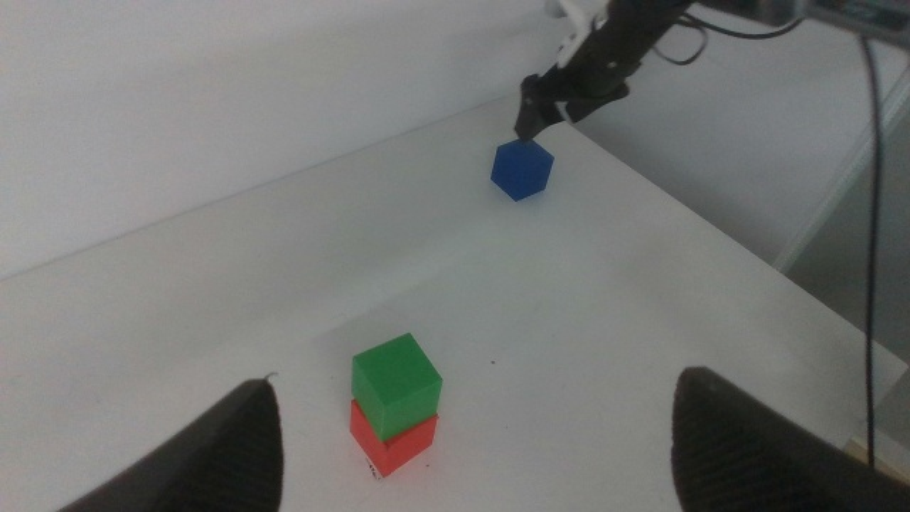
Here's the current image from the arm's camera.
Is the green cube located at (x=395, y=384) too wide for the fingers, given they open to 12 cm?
Nope
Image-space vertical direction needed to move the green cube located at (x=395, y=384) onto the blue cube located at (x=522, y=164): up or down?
up
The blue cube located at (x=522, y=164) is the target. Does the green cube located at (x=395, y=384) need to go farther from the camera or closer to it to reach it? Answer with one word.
farther
